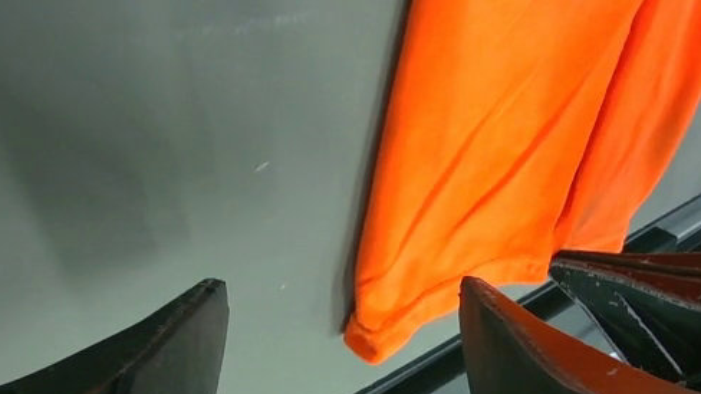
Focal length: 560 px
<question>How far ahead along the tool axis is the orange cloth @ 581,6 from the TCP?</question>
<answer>Roughly 10.9 cm ahead of the tips.</answer>
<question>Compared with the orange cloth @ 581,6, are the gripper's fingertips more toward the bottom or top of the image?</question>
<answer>The gripper's fingertips are closer to the bottom edge than the orange cloth @ 581,6.</answer>
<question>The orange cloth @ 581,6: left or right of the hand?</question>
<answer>Right, I think.</answer>
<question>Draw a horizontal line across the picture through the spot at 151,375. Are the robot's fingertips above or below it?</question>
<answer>The robot's fingertips appear above the spot at 151,375 in the picture.</answer>
